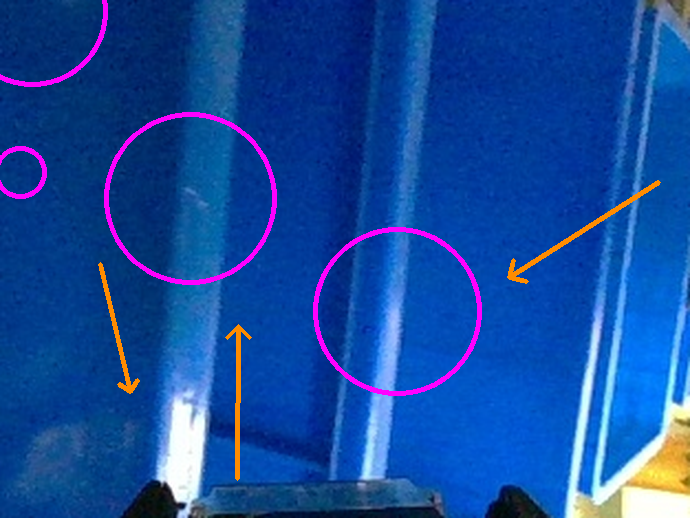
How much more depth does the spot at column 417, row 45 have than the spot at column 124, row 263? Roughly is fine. 87 mm.
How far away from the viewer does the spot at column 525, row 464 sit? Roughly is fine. 608 mm.
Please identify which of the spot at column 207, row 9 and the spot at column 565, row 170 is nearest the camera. The spot at column 207, row 9.
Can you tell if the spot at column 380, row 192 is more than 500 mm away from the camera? No.
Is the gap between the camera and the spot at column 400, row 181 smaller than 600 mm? Yes.
